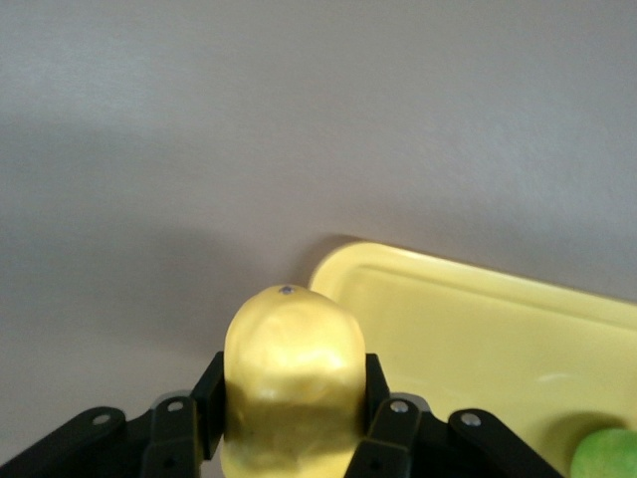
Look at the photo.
### The apple at (x=607, y=452) and the yellow-tan potato at (x=294, y=349): distance?
about 0.311 m

### The spot at pixel (x=316, y=359) and the spot at pixel (x=492, y=152): distance?
about 0.217 m

### The spot at pixel (x=161, y=243) and the spot at pixel (x=523, y=44): distance?
about 0.283 m

### The spot at pixel (x=187, y=40) and the spot at pixel (x=417, y=228): distance?
about 0.200 m

### Depth estimate for the spot at pixel (x=316, y=359), please.
about 0.117 m

### what's the gap in depth from the yellow-tan potato at (x=294, y=349) to the apple at (x=607, y=452)
about 0.173 m

### distance camera the spot at pixel (x=492, y=152)
about 0.268 m

